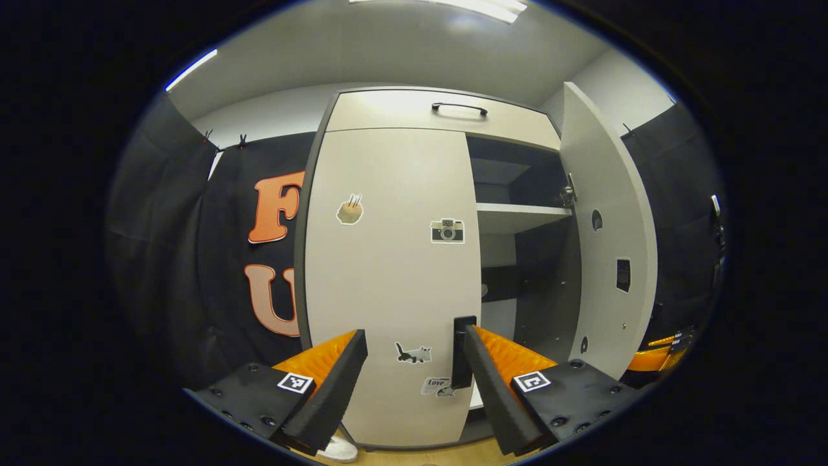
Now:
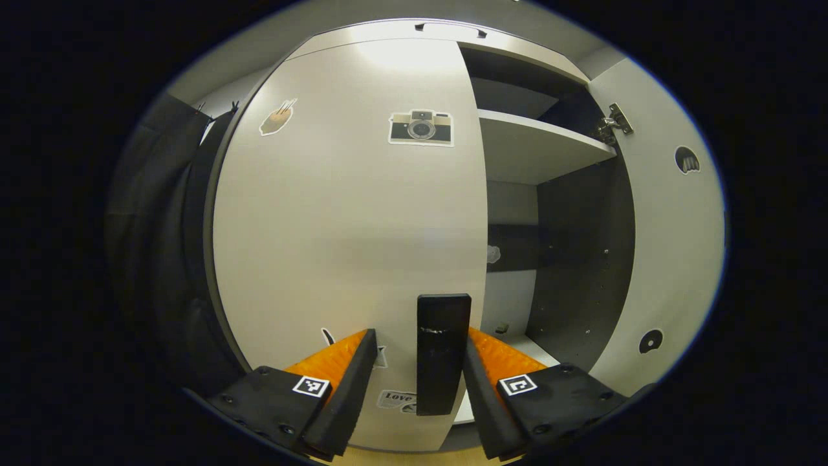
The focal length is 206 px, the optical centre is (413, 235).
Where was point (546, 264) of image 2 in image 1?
[522, 293]
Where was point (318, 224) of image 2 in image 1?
[395, 287]
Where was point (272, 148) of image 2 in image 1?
[352, 236]
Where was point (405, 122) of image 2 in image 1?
[439, 228]
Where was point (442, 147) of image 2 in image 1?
[459, 244]
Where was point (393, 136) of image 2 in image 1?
[433, 238]
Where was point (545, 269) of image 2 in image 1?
[522, 297]
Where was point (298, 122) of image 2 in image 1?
[368, 217]
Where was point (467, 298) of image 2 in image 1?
[475, 318]
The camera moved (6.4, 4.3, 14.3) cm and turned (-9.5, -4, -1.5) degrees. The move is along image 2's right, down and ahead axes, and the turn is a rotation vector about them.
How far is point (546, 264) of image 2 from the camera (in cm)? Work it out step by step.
Match in image 1: (522, 293)
Lens distortion: too large to triangulate
Depth by eye ~ 37.0 cm
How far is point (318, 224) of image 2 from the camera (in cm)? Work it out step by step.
Match in image 1: (395, 287)
Lens distortion: too large to triangulate
Depth by eye ~ 14.3 cm
